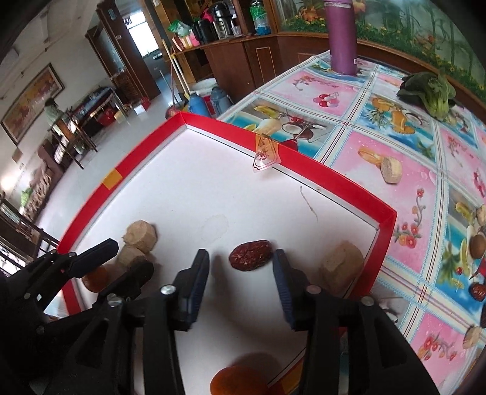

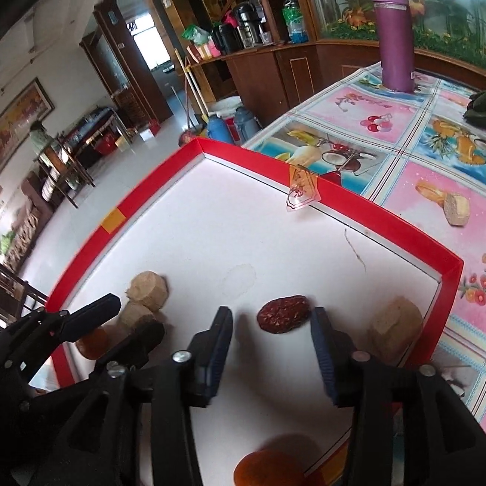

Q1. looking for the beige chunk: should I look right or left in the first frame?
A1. right

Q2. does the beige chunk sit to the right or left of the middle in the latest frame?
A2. right

